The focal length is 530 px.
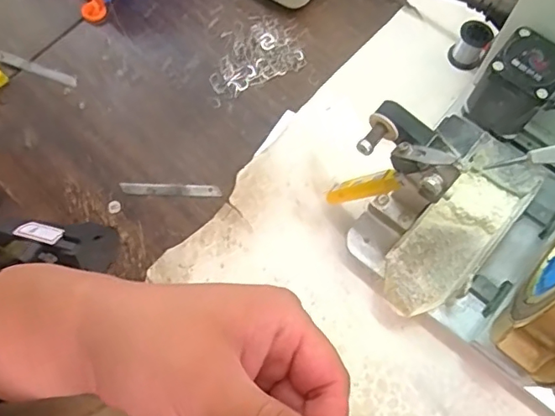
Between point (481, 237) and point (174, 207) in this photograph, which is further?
point (174, 207)

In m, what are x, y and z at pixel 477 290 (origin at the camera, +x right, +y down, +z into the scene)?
(0.140, 0.058, 0.367)

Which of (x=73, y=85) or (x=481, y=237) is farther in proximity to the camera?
(x=73, y=85)

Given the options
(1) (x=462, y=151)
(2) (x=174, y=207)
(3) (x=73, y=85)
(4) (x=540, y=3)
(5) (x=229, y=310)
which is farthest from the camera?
(3) (x=73, y=85)

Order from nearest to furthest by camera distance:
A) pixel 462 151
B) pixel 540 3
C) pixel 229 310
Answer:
pixel 229 310, pixel 462 151, pixel 540 3

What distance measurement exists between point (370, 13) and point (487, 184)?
19.7 cm

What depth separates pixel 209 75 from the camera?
462 mm

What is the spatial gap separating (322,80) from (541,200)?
198mm

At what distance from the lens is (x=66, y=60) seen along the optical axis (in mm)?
476

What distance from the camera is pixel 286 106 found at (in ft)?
1.467

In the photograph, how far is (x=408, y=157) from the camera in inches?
11.38

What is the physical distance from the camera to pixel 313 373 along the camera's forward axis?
9.10 inches

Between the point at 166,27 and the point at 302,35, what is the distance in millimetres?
126

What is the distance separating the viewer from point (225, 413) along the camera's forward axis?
0.698 ft

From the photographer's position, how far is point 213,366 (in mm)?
216

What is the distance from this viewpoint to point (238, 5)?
1.604 ft

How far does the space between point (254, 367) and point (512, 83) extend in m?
0.233

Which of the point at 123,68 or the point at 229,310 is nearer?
the point at 229,310

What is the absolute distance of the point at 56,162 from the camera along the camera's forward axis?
444mm

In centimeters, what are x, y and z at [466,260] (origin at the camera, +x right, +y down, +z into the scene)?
(13.5, 3.7, 37.3)

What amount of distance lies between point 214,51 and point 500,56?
0.815 ft

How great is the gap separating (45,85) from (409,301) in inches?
14.12

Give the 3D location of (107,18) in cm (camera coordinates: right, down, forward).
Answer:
(-15.7, -17.5, 48.5)
